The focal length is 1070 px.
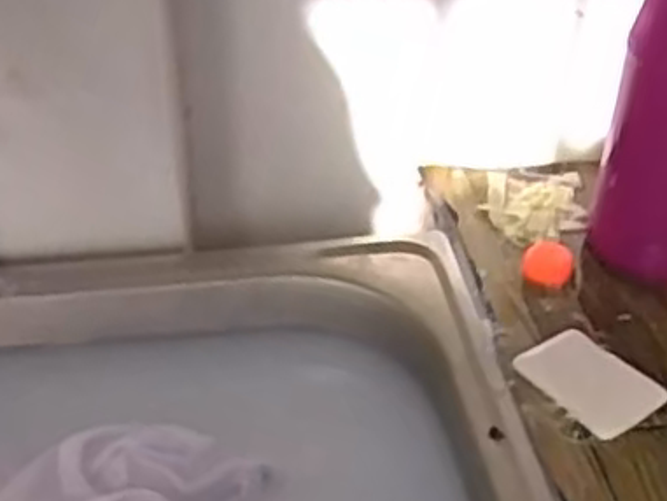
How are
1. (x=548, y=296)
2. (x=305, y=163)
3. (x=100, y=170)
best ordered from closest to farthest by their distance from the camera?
(x=548, y=296) < (x=100, y=170) < (x=305, y=163)

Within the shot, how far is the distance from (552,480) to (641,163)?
0.248 metres

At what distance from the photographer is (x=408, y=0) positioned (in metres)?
0.777

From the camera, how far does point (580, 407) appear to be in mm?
612

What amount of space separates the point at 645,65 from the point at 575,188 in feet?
0.442

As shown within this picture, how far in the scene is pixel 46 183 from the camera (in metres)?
0.751

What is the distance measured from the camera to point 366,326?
70.8cm

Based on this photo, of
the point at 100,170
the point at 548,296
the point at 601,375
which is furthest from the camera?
the point at 100,170

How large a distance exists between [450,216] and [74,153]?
267mm

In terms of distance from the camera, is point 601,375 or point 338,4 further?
point 338,4

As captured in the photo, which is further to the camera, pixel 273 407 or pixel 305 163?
pixel 305 163

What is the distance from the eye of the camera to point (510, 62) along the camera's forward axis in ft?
2.779

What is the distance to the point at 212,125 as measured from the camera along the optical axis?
2.881 feet

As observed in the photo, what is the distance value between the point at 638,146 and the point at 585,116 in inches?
7.58

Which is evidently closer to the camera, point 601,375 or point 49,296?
point 601,375

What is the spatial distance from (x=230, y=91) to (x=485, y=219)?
0.226m

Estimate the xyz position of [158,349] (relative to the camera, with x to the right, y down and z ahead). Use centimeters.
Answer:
(-11.9, 6.7, 71.8)

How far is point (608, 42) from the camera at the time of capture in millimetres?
846

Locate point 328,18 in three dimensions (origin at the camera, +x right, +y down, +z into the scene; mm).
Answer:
(-5, -167, 790)

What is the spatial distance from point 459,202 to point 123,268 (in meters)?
0.246

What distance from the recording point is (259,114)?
2.764 feet

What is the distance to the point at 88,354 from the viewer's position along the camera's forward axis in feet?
2.344

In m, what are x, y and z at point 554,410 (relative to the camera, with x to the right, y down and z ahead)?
(0.125, 0.092, 0.612)
